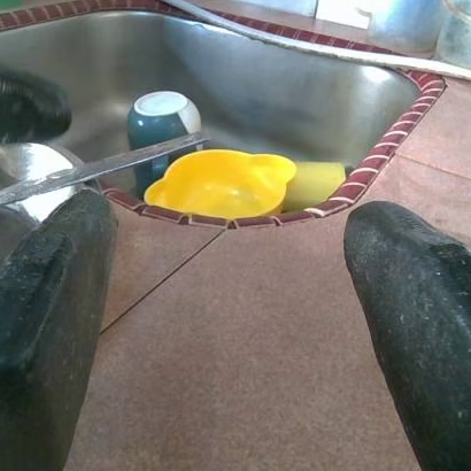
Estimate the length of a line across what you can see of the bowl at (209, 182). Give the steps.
Actual size: about 10.9 cm
Edge pixels: (163, 177), (285, 190)
Size in pixels = sqrt((285 - 163)^2 + (190 - 177)^2) = 123 px
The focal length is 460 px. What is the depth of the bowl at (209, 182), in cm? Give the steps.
Depth = focal length * actual size / size in pixels = 460 * 10.9 / 123 = 40.8 cm
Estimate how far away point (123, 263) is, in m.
0.184
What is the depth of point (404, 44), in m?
0.438
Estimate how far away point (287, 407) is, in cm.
13.6
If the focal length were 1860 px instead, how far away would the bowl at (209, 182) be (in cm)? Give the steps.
Depth = focal length * actual size / size in pixels = 1860 * 10.9 / 123 = 164.8 cm
